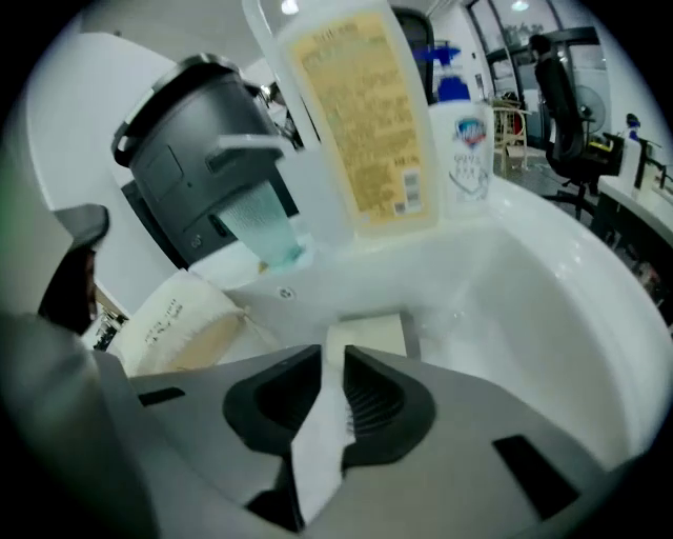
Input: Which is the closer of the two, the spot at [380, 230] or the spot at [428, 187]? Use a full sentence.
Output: Of the spot at [380, 230] and the spot at [428, 187], the shallower in depth is the spot at [428, 187].
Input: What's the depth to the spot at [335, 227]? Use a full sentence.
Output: Relative to the camera, the spot at [335, 227] sits at a depth of 17 centimetres.
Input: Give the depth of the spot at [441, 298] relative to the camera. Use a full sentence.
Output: The distance from the camera to the spot at [441, 298] is 19 centimetres.
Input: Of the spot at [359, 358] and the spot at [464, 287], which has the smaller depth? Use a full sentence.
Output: Between the spot at [359, 358] and the spot at [464, 287], the one closer to the camera is the spot at [359, 358].
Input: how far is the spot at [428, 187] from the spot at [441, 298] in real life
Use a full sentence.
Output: Measured in 3D, the distance from the spot at [441, 298] to the spot at [428, 187] is 14 centimetres.
